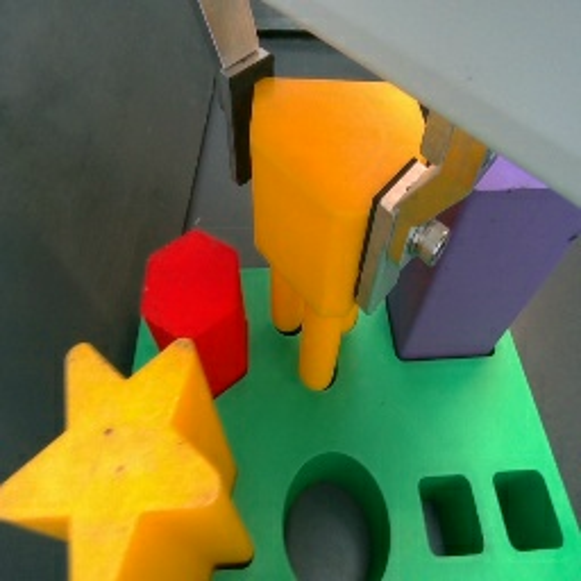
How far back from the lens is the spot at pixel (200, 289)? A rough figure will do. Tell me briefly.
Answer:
172 mm.
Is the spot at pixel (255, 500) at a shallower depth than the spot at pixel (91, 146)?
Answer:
yep
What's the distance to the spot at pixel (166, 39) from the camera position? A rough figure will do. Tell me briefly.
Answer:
362 mm or so.
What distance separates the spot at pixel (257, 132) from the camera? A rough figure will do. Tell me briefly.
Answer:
Roughly 131 mm from the viewpoint.
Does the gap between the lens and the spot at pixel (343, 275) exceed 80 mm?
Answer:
yep
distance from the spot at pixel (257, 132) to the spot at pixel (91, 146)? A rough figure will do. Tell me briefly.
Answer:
~191 mm
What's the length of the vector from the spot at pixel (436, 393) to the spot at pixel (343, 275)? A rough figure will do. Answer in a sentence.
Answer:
I'd say 106 mm.
